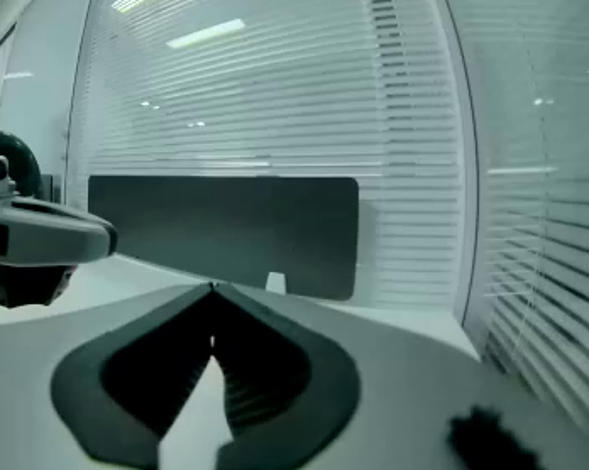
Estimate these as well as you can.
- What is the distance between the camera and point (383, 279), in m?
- around 0.602 m
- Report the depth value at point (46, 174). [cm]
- around 81.3 cm
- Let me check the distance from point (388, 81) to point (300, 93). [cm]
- around 20.3 cm
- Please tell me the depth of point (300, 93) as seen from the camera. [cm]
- around 54.8 cm
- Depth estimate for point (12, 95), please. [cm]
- around 81.9 cm
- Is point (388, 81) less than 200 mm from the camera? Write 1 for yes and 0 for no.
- 0
